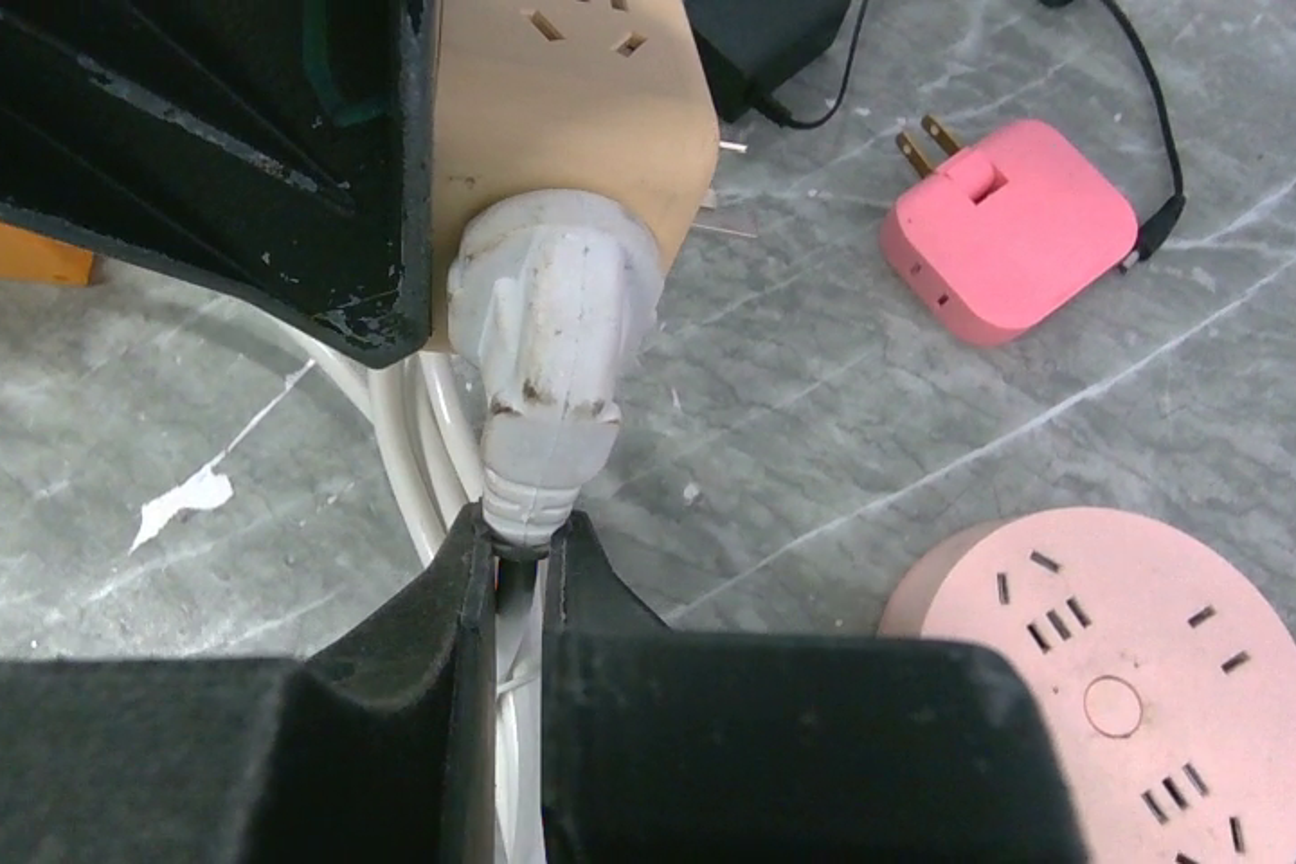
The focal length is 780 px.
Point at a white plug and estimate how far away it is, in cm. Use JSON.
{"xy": [555, 283], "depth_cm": 10.7}
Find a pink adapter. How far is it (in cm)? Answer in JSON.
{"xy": [1143, 639], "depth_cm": 19.5}
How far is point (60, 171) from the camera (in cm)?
9.0
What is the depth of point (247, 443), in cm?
23.9
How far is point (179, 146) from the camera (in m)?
0.092
